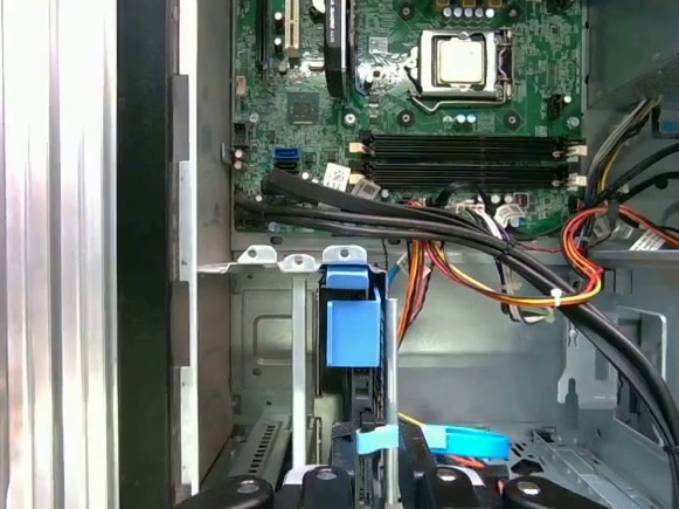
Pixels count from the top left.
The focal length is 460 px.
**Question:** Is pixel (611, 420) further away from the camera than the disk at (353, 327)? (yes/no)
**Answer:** Yes

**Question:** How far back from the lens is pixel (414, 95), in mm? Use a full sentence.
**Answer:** Pixel (414, 95) has a depth from the camera of 321mm.

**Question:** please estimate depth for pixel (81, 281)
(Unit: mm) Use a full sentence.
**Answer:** Pixel (81, 281) sits 341mm from the camera.

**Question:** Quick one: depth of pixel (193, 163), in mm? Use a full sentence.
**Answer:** From where the picture was taken, pixel (193, 163) is about 173mm away.

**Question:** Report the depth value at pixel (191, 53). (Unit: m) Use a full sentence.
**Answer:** Relative to the camera, pixel (191, 53) sits at a depth of 0.173m.

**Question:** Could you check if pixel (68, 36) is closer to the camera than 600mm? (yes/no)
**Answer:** Yes

